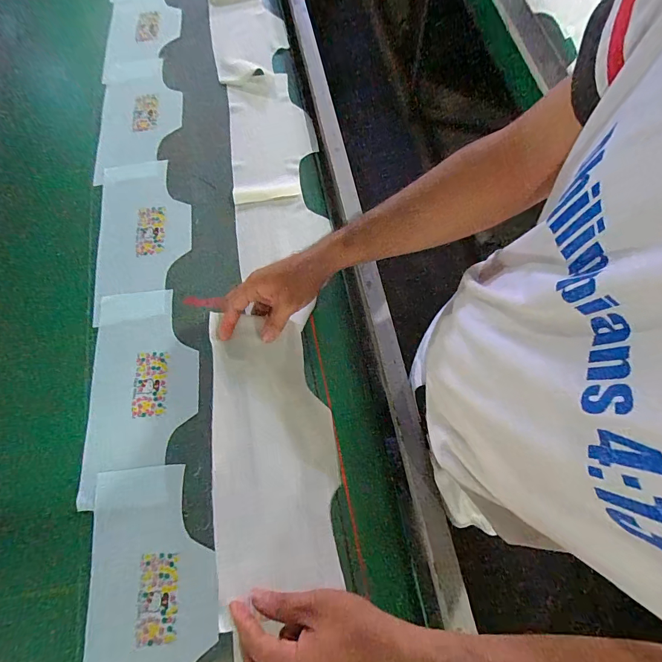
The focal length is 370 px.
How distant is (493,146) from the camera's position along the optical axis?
0.382 metres

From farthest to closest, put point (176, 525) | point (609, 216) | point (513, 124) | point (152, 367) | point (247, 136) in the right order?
point (247, 136)
point (152, 367)
point (176, 525)
point (513, 124)
point (609, 216)

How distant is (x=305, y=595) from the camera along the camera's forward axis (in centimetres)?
33.9

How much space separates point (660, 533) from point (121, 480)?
0.583 meters

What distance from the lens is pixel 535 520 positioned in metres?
0.310

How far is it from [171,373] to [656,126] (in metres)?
0.597

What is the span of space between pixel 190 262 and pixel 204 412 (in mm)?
266

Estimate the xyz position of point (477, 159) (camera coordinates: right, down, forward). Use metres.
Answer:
(0.152, -0.179, 0.389)

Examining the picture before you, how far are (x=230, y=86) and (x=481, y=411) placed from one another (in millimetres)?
825

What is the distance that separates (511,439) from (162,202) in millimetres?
686

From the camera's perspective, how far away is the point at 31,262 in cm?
82.5

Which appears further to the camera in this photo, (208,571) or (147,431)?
(147,431)

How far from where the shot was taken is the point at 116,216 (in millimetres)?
693

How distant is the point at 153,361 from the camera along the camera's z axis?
0.589m

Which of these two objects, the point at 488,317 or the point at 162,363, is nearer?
the point at 488,317

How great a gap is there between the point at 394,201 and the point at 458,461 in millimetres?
291

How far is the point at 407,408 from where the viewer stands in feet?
1.858

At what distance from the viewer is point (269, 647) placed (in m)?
0.314

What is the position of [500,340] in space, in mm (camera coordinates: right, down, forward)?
(142, 8, 314)

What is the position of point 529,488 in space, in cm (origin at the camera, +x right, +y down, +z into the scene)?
(15.6, 12.4, 29.7)

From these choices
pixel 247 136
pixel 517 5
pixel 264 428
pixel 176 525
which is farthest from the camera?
pixel 517 5

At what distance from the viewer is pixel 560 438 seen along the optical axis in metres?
0.241

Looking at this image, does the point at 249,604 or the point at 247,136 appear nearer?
the point at 249,604
